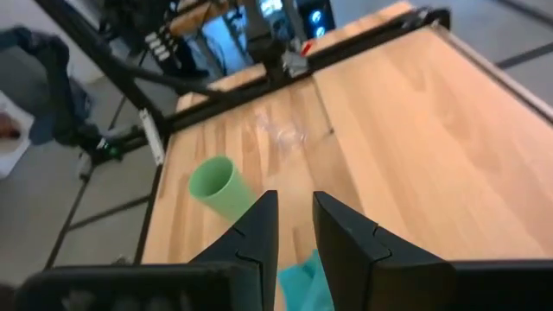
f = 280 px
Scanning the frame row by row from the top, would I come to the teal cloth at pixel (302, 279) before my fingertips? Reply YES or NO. NO
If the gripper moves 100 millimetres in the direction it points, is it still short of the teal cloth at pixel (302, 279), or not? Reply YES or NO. YES
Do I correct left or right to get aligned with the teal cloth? right
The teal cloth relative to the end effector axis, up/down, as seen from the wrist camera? 244 millimetres down
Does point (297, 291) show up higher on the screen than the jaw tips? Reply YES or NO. NO
